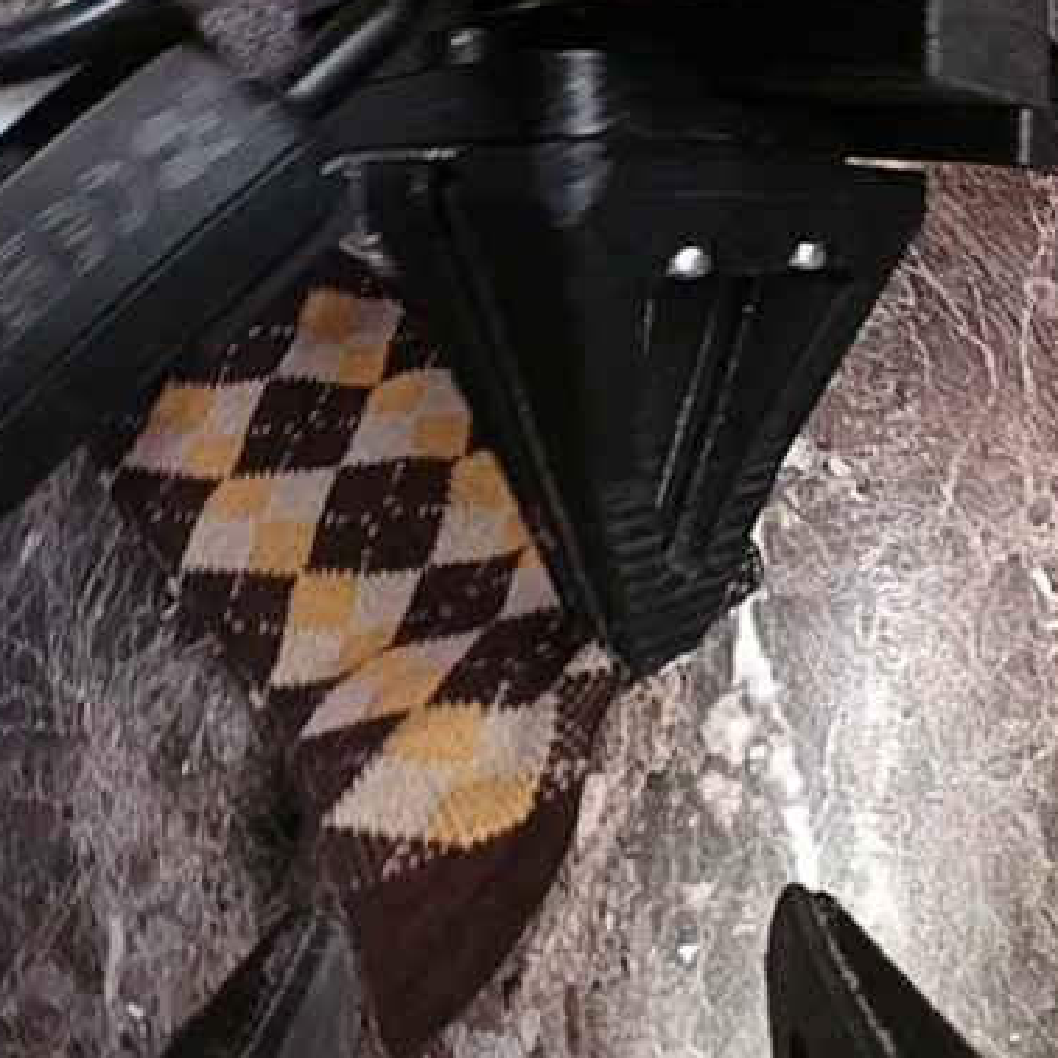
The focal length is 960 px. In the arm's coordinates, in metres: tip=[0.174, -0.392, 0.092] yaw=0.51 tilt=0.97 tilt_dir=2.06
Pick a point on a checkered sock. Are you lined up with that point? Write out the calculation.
Checkered sock: at (312, 482)
Spot straight below the gripper: (545, 953)
Offset right in the image ~ -0.046 m
Offset up in the image ~ 0.091 m
Image right, in the arm's axes = (cos(yaw), sin(yaw)) = (cos(0.51), sin(0.51)) = (0.873, 0.488)
Image up, in the arm's axes = (-sin(yaw), cos(yaw)) = (-0.488, 0.873)
Move = offset right * image right + offset up * image up = -0.046 * (0.873, 0.488) + 0.091 * (-0.488, 0.873) = (-0.085, 0.057) m
Goal = tip + move = (0.174, -0.392) + (-0.085, 0.057) = (0.089, -0.335) m
Distance to move = sqrt((-0.085)**2 + 0.057**2) = 0.102 m
Lined up (within 0.02 m)? 0.102 >= 0.02, so no
